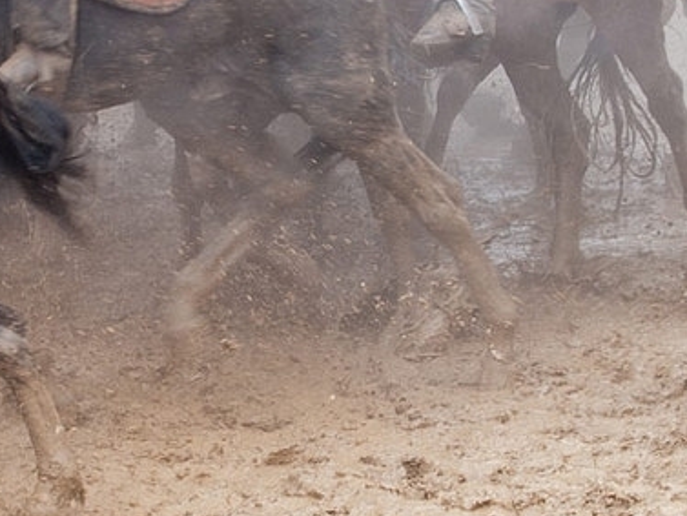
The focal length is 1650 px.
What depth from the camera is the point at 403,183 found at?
22.9 feet

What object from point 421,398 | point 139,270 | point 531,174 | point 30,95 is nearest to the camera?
point 30,95

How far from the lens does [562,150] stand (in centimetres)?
861

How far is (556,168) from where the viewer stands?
858 centimetres

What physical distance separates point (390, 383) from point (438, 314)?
23.1 inches

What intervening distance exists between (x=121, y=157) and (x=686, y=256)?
314 cm

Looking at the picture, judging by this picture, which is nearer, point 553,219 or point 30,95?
point 30,95

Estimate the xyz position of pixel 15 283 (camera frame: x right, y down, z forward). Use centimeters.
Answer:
(-141, 11, 704)

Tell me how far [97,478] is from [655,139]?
16.3ft

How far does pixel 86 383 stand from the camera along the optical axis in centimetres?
653

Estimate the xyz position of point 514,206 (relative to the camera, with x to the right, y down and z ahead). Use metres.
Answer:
(1.00, -0.30, 9.72)

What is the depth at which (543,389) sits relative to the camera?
6.58m

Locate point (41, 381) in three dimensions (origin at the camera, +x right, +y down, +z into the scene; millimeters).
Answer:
(-950, 389, 5149)

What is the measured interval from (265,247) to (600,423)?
1.95 meters

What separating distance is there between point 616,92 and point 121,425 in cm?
425

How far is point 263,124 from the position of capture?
720cm

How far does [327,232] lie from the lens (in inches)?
323

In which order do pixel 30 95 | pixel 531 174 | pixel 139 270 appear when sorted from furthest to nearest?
pixel 531 174 > pixel 139 270 > pixel 30 95

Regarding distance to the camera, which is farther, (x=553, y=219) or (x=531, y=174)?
(x=531, y=174)

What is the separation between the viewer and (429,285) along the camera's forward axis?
24.4 feet

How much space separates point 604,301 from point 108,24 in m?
2.73

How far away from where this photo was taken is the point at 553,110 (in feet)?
28.6

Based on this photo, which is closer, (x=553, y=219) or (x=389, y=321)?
(x=389, y=321)
